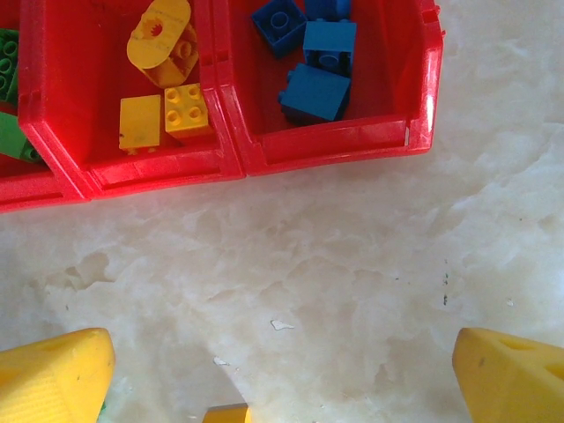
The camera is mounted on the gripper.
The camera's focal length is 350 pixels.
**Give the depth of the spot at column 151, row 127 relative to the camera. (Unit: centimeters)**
The spot at column 151, row 127 appears at a camera distance of 24.7 cm.

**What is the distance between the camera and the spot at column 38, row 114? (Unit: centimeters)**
The spot at column 38, row 114 lies at roughly 21.1 cm from the camera.

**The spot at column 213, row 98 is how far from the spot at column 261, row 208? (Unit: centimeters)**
The spot at column 261, row 208 and the spot at column 213, row 98 are 9.2 cm apart.

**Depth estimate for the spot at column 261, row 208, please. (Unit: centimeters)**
The distance from the camera to the spot at column 261, row 208 is 26.1 cm.

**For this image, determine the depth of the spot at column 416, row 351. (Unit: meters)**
The depth of the spot at column 416, row 351 is 0.229 m.

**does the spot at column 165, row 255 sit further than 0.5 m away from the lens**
Nope.

